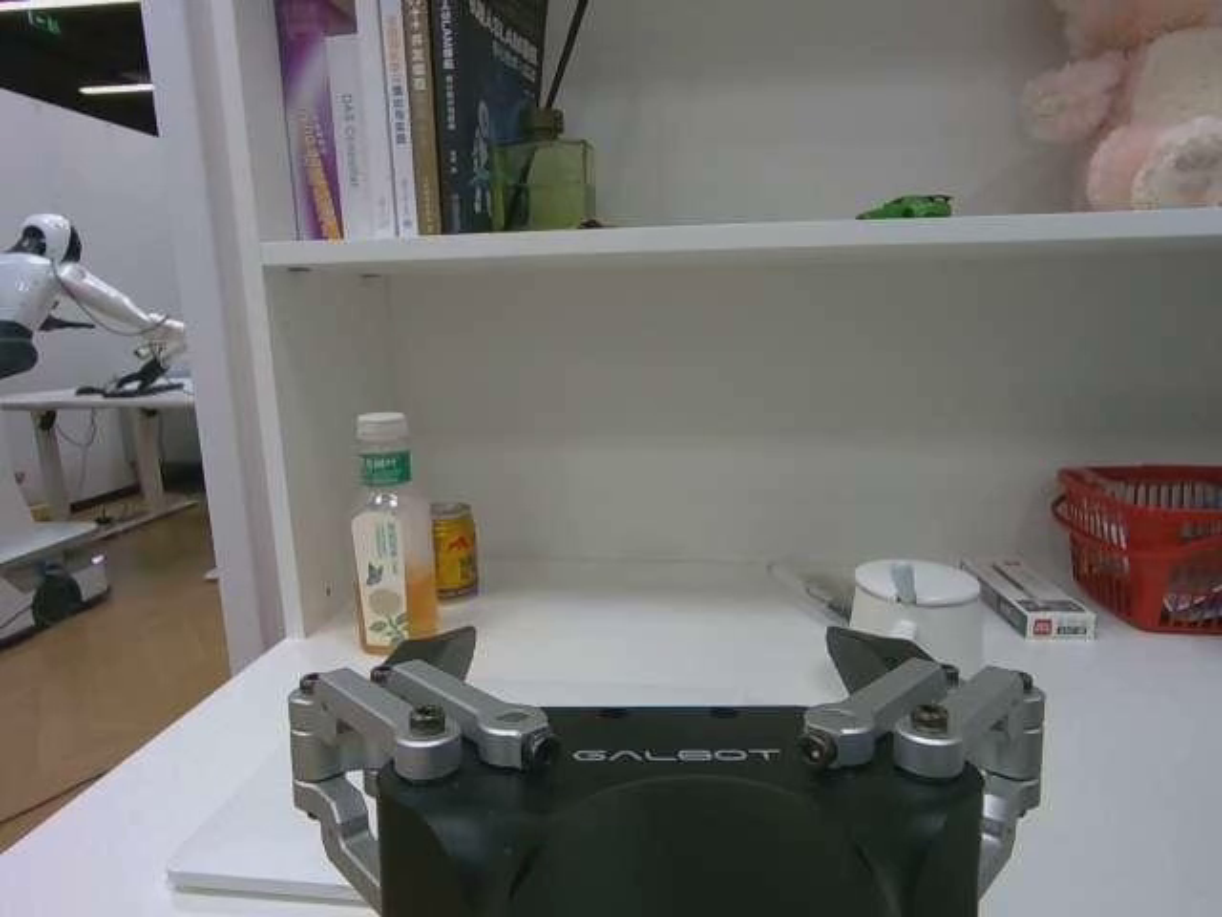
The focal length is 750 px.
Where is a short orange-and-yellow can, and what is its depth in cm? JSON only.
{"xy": [453, 553], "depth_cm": 74.3}
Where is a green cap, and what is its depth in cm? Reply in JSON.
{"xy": [382, 428], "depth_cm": 61.5}
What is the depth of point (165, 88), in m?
0.83
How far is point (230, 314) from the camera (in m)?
0.88
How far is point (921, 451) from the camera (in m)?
0.80
